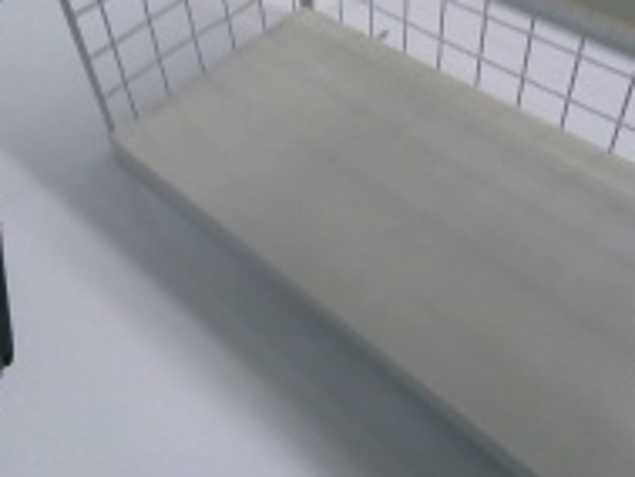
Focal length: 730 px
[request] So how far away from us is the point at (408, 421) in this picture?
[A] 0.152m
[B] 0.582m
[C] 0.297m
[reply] [C] 0.297m
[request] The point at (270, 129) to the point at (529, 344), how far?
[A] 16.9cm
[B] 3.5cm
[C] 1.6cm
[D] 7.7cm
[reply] [A] 16.9cm
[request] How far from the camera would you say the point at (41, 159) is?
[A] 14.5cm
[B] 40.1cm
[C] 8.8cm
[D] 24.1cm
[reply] [B] 40.1cm
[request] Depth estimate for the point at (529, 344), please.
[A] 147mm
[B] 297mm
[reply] [B] 297mm
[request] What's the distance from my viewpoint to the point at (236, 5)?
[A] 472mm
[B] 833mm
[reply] [A] 472mm
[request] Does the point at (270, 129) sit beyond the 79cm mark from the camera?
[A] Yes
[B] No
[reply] [B] No
